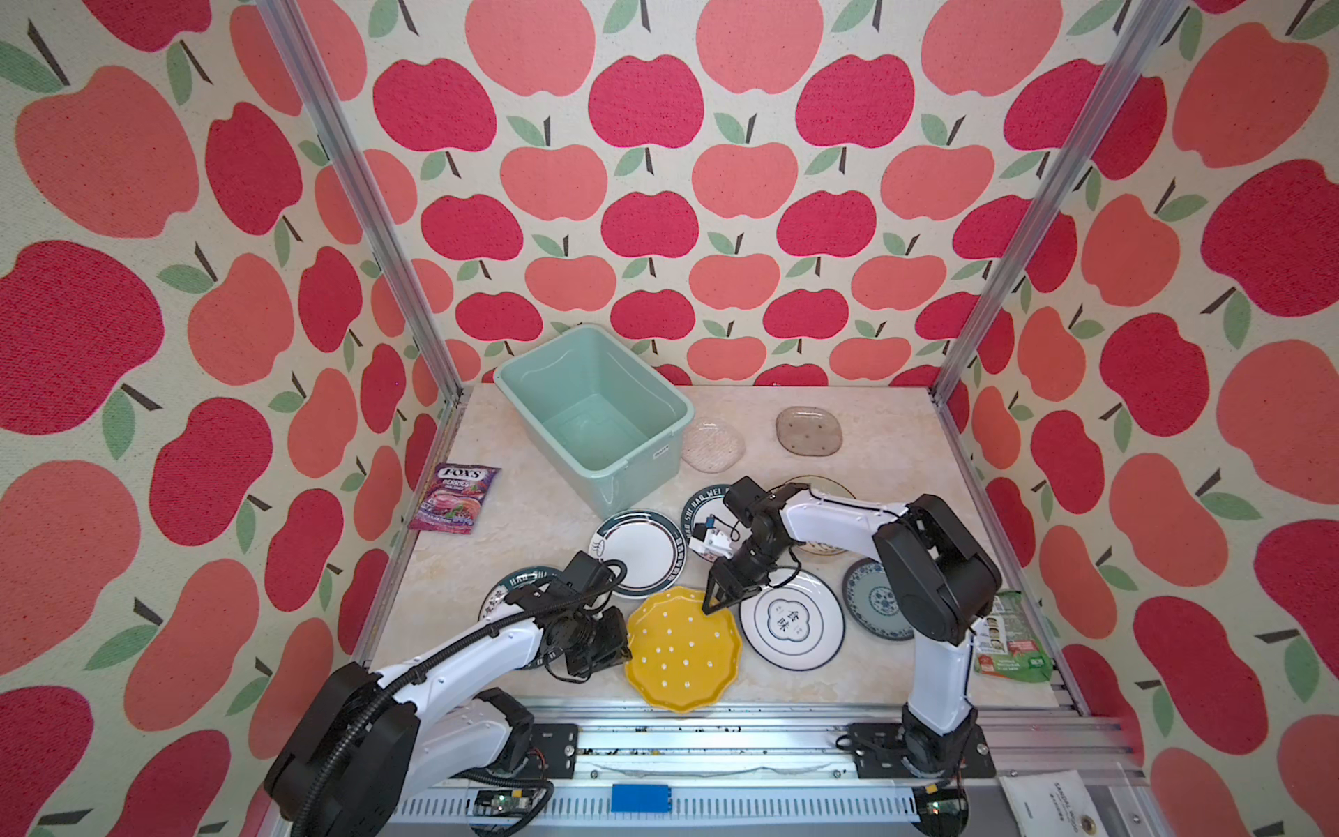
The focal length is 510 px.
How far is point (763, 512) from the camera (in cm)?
73.1
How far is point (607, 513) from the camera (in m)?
0.990
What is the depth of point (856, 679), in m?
0.823
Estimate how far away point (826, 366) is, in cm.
123.2
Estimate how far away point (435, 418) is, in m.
1.221
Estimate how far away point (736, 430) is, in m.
1.146
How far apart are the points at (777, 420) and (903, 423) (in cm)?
29.2
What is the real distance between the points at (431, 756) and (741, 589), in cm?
46.2
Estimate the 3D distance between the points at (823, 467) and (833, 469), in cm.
1.9
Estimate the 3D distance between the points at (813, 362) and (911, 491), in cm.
37.1
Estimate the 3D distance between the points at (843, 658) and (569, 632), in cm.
47.1
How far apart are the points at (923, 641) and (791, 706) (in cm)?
33.1
